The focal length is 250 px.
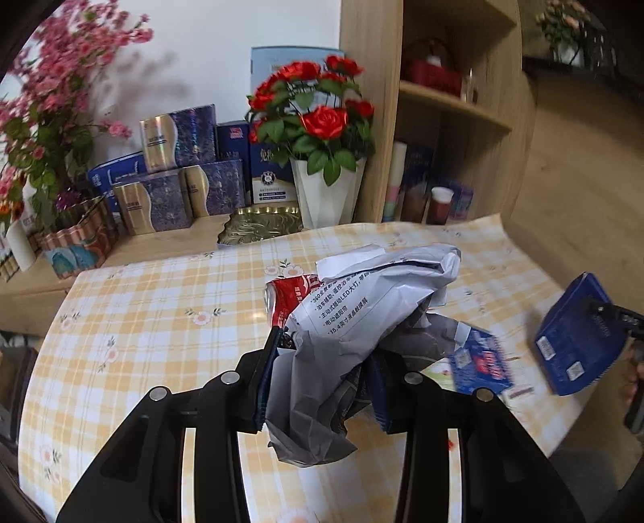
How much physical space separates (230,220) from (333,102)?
0.41 m

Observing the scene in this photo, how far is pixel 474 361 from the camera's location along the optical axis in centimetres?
23.2

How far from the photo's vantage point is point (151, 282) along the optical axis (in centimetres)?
39.3

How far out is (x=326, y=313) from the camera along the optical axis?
0.10 metres

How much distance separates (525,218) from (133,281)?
108.8cm

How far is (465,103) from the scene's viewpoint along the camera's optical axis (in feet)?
1.35

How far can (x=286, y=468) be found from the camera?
0.19 metres

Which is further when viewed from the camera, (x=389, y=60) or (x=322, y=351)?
(x=389, y=60)

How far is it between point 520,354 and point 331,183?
450mm

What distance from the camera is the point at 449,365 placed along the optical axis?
27.1 centimetres

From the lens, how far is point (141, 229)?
23.26 inches

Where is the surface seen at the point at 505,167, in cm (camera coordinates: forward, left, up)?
(55.0, -56.1, 30.2)

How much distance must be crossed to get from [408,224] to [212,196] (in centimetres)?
54.8

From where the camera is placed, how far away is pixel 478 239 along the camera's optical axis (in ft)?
1.97

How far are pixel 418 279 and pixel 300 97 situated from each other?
401 millimetres

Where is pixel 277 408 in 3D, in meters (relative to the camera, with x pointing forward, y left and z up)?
(0.088, 0.018, -0.058)

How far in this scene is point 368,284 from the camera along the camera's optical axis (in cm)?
10.3

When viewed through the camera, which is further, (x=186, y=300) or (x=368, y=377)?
(x=186, y=300)

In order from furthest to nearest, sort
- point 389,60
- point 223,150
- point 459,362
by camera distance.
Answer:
point 223,150 → point 389,60 → point 459,362

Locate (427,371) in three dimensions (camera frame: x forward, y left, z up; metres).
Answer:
(0.265, -0.132, -0.128)

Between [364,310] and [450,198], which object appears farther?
[450,198]

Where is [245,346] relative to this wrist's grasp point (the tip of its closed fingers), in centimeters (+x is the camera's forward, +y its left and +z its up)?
(17.9, 10.0, -7.1)

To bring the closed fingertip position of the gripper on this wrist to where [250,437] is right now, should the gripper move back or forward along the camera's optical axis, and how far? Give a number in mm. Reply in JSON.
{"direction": "forward", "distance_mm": 80}

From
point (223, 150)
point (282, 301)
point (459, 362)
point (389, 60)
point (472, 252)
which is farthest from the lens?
point (223, 150)

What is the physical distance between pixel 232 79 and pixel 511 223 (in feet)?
3.39

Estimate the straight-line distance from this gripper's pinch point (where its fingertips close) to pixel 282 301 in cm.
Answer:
19.7

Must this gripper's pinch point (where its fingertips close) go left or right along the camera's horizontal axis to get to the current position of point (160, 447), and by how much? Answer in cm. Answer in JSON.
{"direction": "left", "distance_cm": 4.2}
